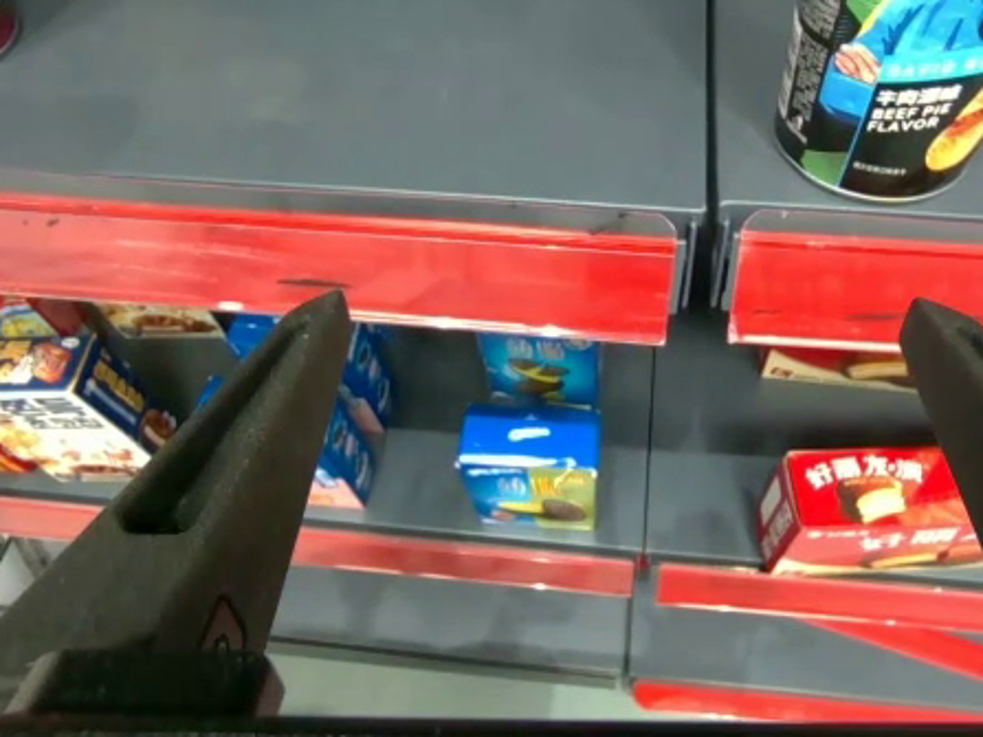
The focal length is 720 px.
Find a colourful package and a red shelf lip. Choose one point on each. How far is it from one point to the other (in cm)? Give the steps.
Colourful package: at (531, 447), depth ≈ 50.6 cm
Red shelf lip: at (546, 570), depth ≈ 60.6 cm
Difference in the image plane ≈ 11.9 cm
Depth difference = 60.6 − 50.6 = 10.0 cm
Total distance = √(difference in the image plane² + depth difference²) = √(11.9² + 10.0²) = 15.5 cm
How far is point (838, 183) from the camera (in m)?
0.25
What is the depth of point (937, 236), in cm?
24.8
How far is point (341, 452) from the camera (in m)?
0.55
